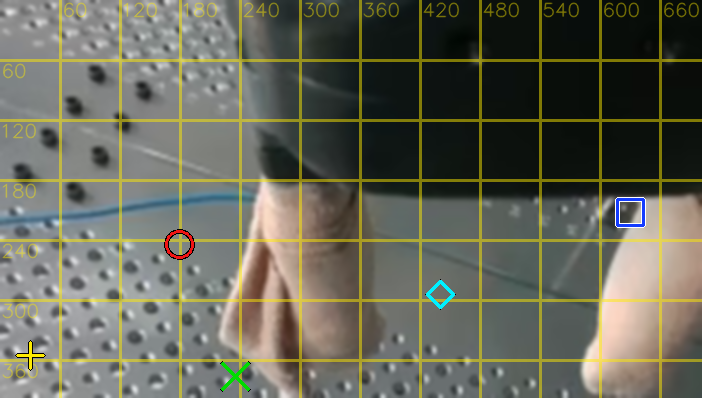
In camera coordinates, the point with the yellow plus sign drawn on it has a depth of 45.6 cm.
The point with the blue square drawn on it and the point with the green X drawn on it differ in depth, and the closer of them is the point with the green X drawn on it.
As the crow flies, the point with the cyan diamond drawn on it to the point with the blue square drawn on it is 16.0 cm.
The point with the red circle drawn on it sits 51.4 cm from the camera.
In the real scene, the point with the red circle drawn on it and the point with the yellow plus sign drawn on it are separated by 10.0 cm, point to point.
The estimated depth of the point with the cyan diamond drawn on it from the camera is 52.1 cm.
